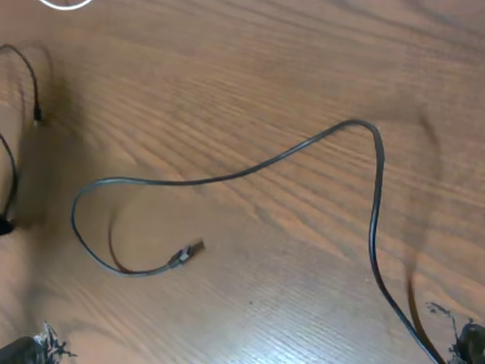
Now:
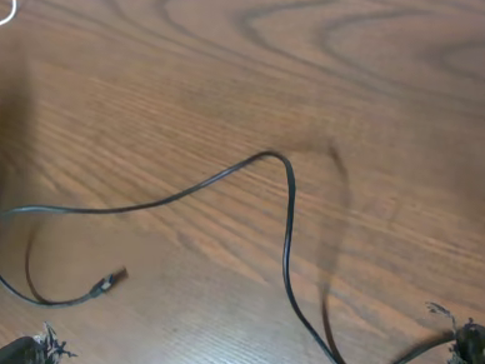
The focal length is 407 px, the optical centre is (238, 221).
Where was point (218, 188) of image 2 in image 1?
[296, 160]
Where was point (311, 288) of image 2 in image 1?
[396, 264]
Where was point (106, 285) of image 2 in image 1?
[184, 257]
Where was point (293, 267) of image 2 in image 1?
[378, 242]
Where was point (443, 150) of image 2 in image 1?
out of view
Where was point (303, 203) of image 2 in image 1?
[388, 175]
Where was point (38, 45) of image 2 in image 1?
[118, 23]
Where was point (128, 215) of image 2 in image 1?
[204, 188]
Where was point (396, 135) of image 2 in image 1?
out of view
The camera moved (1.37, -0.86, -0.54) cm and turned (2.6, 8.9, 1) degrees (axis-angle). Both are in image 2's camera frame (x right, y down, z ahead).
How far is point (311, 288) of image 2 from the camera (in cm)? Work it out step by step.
In image 1: (396, 264)
Lens distortion: small
Corrected for the turn = (396, 264) rotated by (-2.6, -8.9, -1) degrees = (328, 278)
Parallax in x = 328 − 311 = 17 px
Pixels from centre = 328 − 238 = 90 px
Depth = (focal length × move right − pixels from centre × move ahead) / parallax = (407 × 1.37 − 90 × (-0.54)) / 17 = (557.59 − (-48.6)) / 17 = 606.19 / 17 = 35.7 cm
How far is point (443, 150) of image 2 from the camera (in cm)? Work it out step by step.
In image 1: out of view, so can't triangulate
Depth by eye ≈ 33.8 cm
